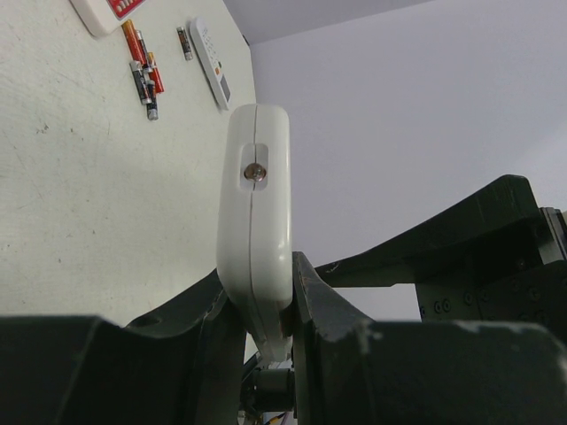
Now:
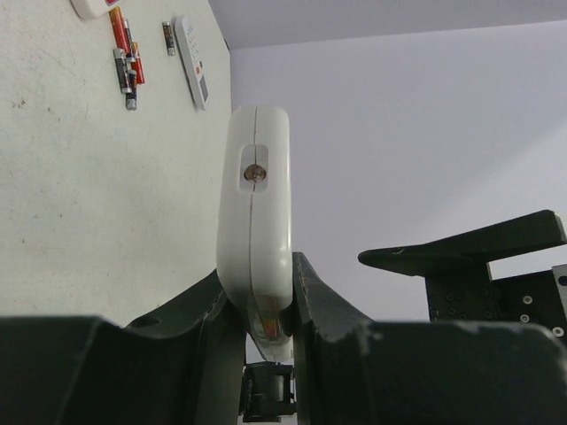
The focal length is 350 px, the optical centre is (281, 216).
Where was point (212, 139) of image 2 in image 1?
hidden
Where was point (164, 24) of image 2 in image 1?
[178, 29]
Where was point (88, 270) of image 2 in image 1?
[125, 282]
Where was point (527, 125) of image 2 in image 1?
out of view
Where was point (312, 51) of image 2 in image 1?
[333, 35]
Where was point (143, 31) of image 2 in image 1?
[159, 39]
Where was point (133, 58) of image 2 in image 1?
[150, 69]
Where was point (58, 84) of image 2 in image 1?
[79, 104]
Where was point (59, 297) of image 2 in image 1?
[100, 311]
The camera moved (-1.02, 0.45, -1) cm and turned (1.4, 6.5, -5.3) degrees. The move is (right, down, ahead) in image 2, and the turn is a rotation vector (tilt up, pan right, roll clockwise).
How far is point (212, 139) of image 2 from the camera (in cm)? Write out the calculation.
Match in image 1: hidden, so can't triangulate
Depth ≈ 69.7 cm
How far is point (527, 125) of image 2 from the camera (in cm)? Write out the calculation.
Match in image 1: out of view, so can't triangulate
Depth ≈ 83.6 cm
